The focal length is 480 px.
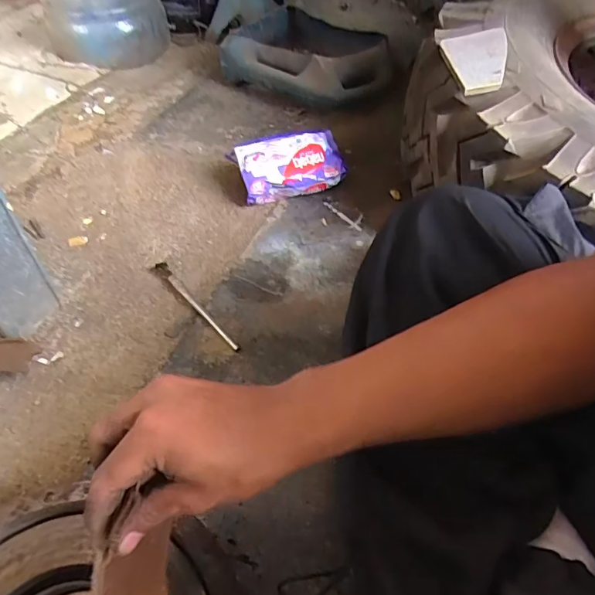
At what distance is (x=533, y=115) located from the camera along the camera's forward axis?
0.504 m

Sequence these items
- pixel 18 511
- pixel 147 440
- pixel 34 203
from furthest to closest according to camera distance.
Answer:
1. pixel 34 203
2. pixel 18 511
3. pixel 147 440

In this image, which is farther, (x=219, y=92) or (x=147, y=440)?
(x=219, y=92)

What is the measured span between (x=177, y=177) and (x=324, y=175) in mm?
232

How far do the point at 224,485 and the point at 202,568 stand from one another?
139mm

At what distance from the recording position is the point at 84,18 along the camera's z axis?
0.875 metres

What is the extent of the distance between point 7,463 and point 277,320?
313mm

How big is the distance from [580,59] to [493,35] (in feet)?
0.743

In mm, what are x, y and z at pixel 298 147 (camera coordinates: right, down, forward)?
(2, -216, 692)

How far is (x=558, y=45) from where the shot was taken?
0.668 m

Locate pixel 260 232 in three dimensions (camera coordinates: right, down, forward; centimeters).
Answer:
(-5.3, -9.2, 67.4)

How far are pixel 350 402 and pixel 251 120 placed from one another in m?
0.674

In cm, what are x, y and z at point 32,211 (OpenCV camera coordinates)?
(-37.4, -12.2, 67.6)

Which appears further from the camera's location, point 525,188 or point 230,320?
point 230,320

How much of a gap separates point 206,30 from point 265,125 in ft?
1.201

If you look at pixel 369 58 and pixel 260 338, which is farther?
pixel 369 58

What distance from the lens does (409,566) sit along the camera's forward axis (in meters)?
0.325

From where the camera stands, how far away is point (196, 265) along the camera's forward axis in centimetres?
64.0

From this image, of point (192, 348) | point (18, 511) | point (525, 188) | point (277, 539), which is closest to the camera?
point (18, 511)

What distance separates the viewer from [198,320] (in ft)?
1.897

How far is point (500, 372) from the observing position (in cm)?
28.7

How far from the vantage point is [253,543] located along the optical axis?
0.431 meters

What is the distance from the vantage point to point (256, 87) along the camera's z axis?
86.0 cm
